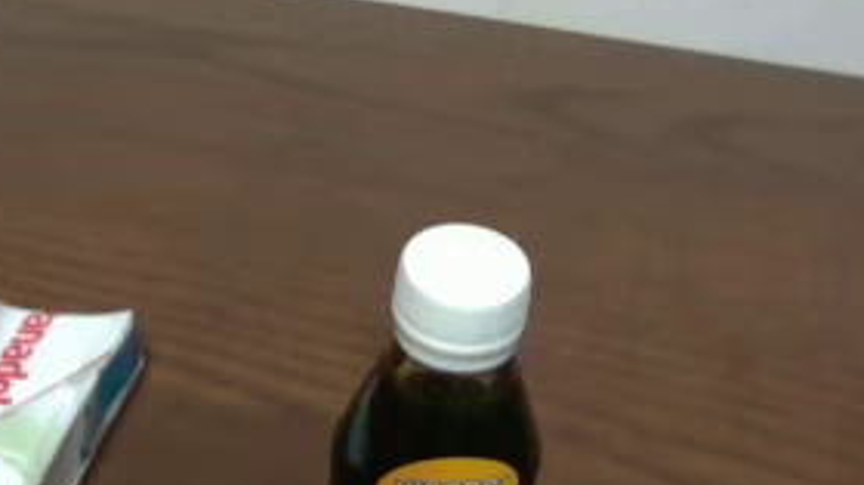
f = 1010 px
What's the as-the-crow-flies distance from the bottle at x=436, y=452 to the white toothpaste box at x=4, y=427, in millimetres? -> roughly 124mm
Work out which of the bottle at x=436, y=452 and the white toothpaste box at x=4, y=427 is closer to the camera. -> the bottle
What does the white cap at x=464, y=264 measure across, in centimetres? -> roughly 2.8cm
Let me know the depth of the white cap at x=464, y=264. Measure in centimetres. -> roughly 22.1cm
